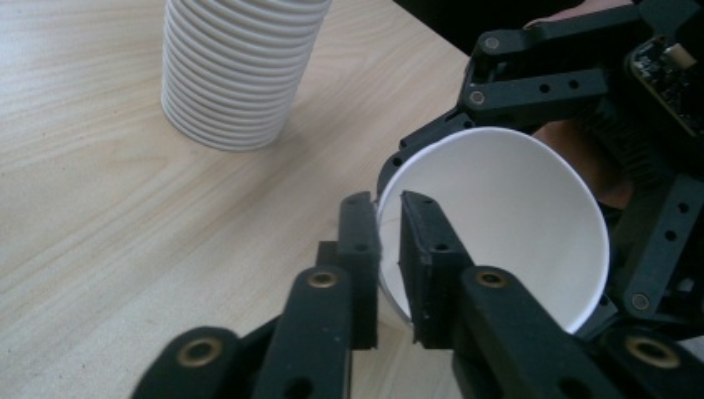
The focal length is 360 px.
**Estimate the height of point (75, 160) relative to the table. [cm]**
0.0

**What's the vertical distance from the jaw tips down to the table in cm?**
7.7

